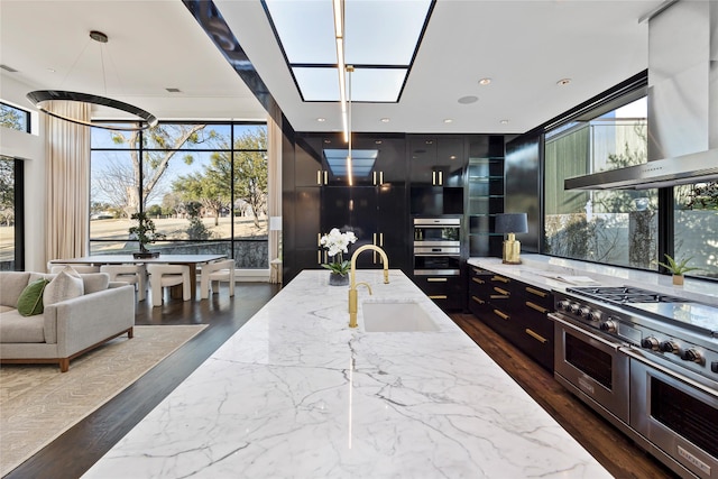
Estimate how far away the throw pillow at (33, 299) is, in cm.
293.4
